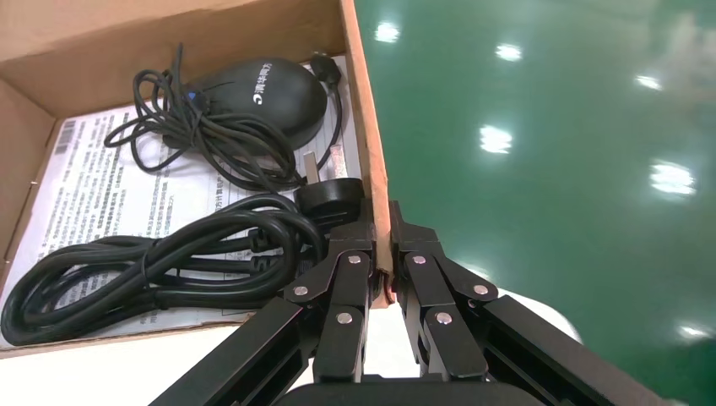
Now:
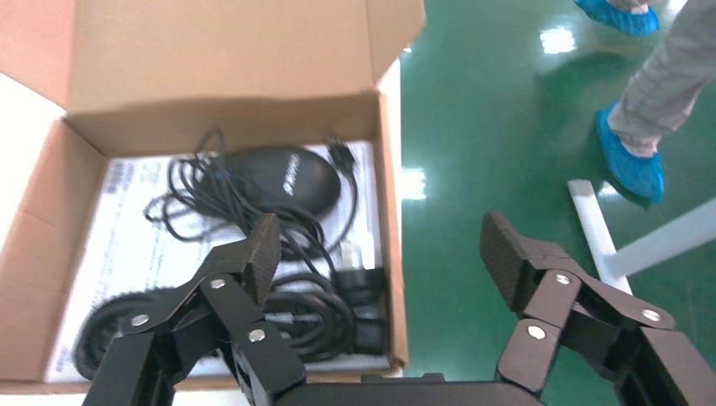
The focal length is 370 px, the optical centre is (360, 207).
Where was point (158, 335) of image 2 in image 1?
on the gripper
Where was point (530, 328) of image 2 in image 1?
on the gripper
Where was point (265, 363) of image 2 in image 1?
on the gripper
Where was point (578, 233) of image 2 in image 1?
out of view
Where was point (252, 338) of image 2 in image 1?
on the gripper
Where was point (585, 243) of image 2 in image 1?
out of view
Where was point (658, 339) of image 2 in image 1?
on the gripper
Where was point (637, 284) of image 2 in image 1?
out of view
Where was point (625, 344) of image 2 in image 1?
on the gripper
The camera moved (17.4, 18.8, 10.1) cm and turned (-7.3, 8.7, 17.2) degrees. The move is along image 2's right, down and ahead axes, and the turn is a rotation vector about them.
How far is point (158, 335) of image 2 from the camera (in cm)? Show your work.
Match in image 1: it moves with the camera, so can't triangulate
Depth by eye: about 9.0 cm
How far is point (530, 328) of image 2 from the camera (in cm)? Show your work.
Match in image 1: it moves with the camera, so can't triangulate
Depth by eye: about 8.5 cm
